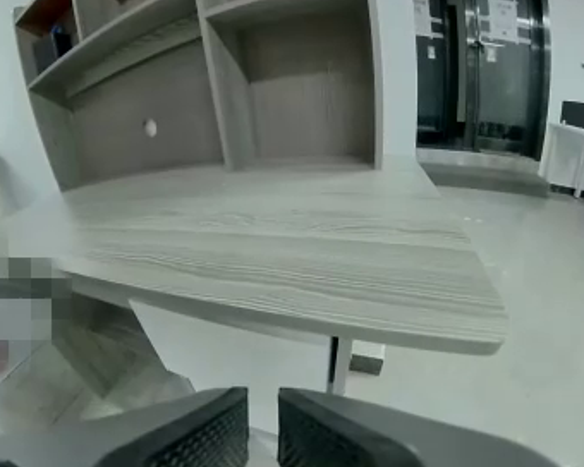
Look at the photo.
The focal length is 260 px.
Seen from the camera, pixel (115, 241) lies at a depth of 24.2 centimeters.
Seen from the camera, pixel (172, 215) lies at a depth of 28.9 centimeters.
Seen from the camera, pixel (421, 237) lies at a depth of 19.7 centimeters.
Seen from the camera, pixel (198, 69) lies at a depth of 50.2 centimeters.
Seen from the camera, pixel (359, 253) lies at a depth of 18.4 centimeters.
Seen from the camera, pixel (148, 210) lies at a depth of 32.1 centimeters.
